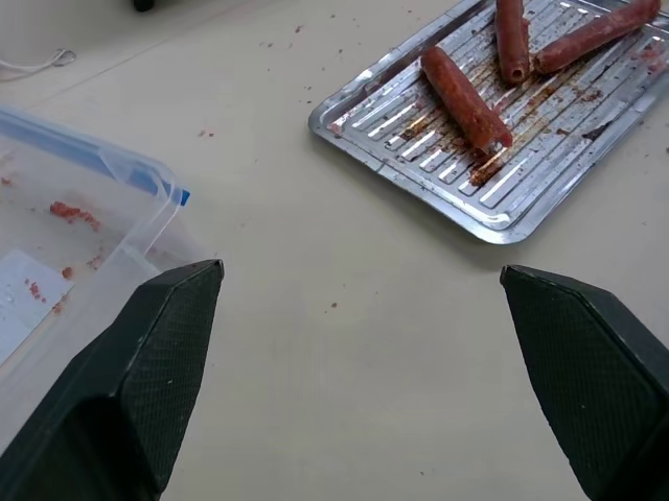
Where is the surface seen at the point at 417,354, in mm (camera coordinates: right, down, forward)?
(33, 40, 160)

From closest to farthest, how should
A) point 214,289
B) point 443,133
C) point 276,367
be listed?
point 214,289, point 276,367, point 443,133

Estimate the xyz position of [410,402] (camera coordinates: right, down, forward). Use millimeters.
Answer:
(28, 55, 150)

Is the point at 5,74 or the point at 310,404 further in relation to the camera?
the point at 5,74

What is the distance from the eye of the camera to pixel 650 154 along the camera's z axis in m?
0.194

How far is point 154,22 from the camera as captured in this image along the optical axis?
0.340 meters

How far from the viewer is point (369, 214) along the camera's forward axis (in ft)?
0.661

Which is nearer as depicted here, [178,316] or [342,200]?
[178,316]

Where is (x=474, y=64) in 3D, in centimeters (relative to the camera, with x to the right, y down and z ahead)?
(8.8, -11.8, 25.5)

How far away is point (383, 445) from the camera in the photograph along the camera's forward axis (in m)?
0.143

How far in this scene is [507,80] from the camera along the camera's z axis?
0.800ft

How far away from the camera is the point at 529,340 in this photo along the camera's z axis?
8.8 cm

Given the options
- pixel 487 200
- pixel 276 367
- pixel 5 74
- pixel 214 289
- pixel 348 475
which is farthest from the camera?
pixel 5 74

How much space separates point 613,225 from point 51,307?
0.845 feet

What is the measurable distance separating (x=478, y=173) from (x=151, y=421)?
18.7cm

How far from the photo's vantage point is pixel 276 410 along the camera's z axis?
154 millimetres

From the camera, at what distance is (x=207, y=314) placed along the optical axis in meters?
0.090

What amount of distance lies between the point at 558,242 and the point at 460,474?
0.104 m

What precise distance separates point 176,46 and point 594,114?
0.963 ft

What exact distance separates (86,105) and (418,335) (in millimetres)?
279

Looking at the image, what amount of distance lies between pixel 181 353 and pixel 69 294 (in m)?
0.157

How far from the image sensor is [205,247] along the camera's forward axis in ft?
0.668

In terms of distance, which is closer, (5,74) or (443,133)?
(443,133)
